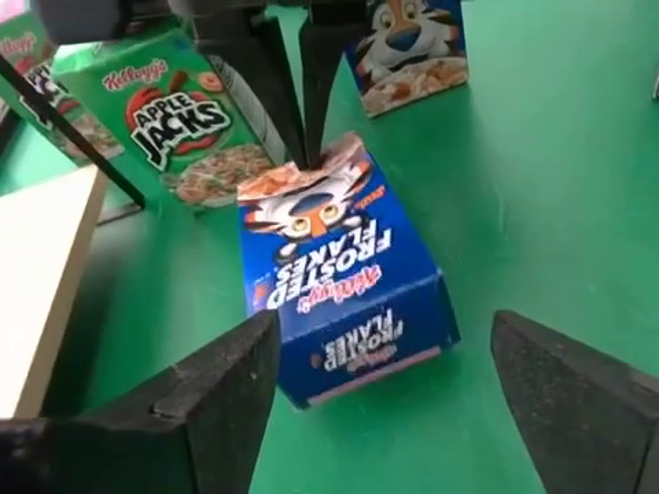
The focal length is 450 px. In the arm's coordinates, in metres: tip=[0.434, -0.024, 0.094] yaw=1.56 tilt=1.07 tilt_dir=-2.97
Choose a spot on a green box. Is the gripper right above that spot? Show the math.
Green box: at (173, 103)
Going straight down, the gripper lands at: (444, 437)
Offset right in the picture ≈ -0.104 m
Offset up in the picture ≈ 0.145 m
Picture right, in the arm's axes = (cos(yaw), sin(yaw)) = (cos(1.56), sin(1.56)) = (0.011, 1.000)
Picture up, in the arm's axes = (-sin(yaw), cos(yaw)) = (-1.000, 0.011)
Move = offset right × picture right + offset up × picture up = -0.104 × (0.011, 1.000) + 0.145 × (-1.000, 0.011) = (-0.146, -0.102) m
Target = tip + move = (0.434, -0.024) + (-0.146, -0.102) = (0.288, -0.126) m
Distance to move = √((-0.146)² + (-0.102)²) = 0.178 m
Lined up (within 0.02 m)? 0.178 ≥ 0.02, so no
